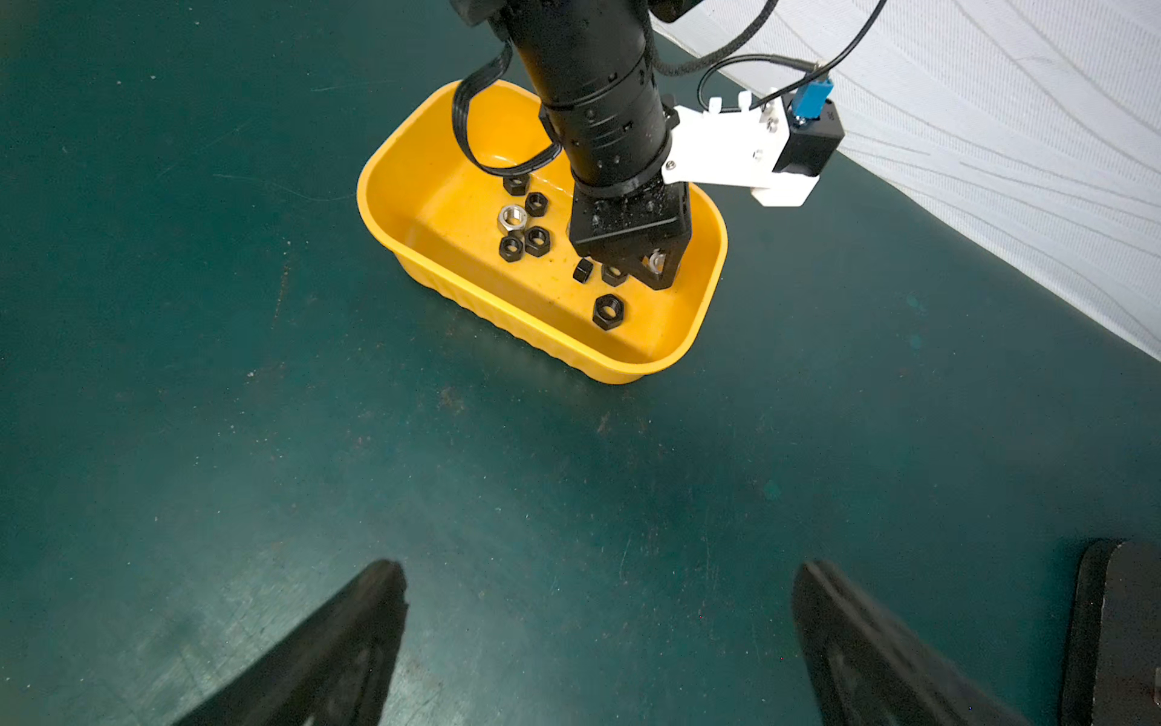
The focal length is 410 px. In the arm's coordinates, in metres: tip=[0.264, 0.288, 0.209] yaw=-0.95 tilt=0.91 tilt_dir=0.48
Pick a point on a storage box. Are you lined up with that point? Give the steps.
Storage box: at (509, 318)
Where the gripper would land if lowered vertically: (541, 565)
Error right in the image ≈ -0.035 m
Error up in the image ≈ 0.144 m
Image right, in the arm's axes = (cos(yaw), sin(yaw)) = (cos(-0.95), sin(-0.95)) = (0.582, -0.813)
Image up, in the arm's axes = (-sin(yaw), cos(yaw)) = (0.813, 0.582)
Move = error right × image right + error up × image up = -0.035 × (0.582, -0.813) + 0.144 × (0.813, 0.582) = (0.097, 0.112) m
Target = tip + move = (0.264, 0.288) + (0.097, 0.112) = (0.361, 0.400) m
Distance to move = √(0.097² + 0.112²) = 0.148 m
Lined up (within 0.02 m)? 0.148 ≥ 0.02, so no
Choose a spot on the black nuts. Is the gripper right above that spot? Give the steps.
Black nuts: at (537, 241)
Where the gripper would land if lowered vertically: (541, 565)
Error right in the image ≈ -0.019 m
Error up in the image ≈ 0.240 m
Image right, in the arm's axes = (cos(yaw), sin(yaw)) = (cos(-0.95), sin(-0.95)) = (0.582, -0.813)
Image up, in the arm's axes = (-sin(yaw), cos(yaw)) = (0.813, 0.582)
Move = error right × image right + error up × image up = -0.019 × (0.582, -0.813) + 0.240 × (0.813, 0.582) = (0.184, 0.155) m
Target = tip + move = (0.264, 0.288) + (0.184, 0.155) = (0.448, 0.443) m
Distance to move = √(0.184² + 0.155²) = 0.241 m
Lined up (within 0.02 m)? 0.241 ≥ 0.02, so no
